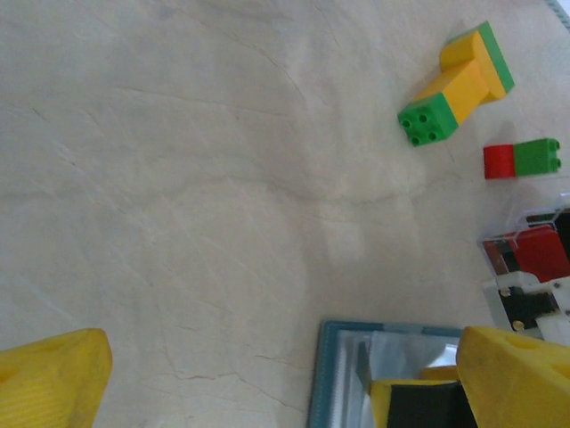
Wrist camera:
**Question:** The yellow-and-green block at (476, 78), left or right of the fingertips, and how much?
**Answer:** Right 16.2 centimeters

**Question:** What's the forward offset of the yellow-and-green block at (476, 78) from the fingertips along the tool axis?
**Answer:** 23.9 centimeters

